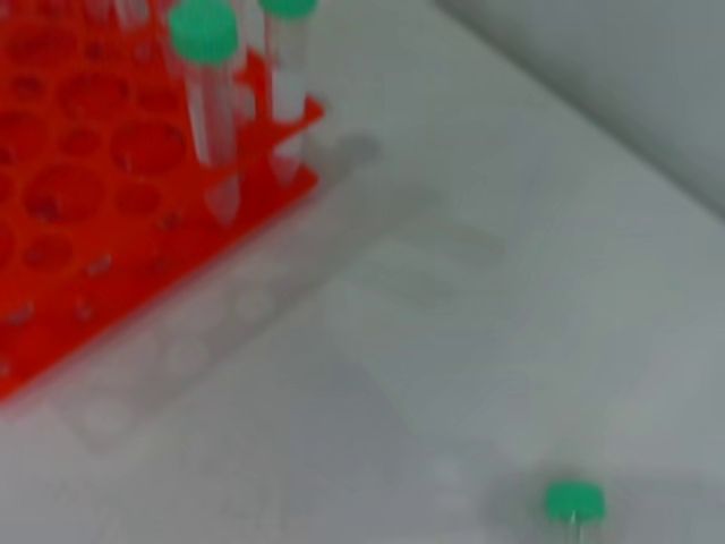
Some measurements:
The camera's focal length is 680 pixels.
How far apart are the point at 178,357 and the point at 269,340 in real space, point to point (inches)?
~1.6 inches
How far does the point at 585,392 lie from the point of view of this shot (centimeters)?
I'd estimate 31.3 centimeters.
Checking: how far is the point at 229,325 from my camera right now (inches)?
It's 12.3 inches away.
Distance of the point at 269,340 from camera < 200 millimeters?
no
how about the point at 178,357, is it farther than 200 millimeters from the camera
yes
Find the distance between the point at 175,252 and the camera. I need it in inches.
12.6 inches or so.
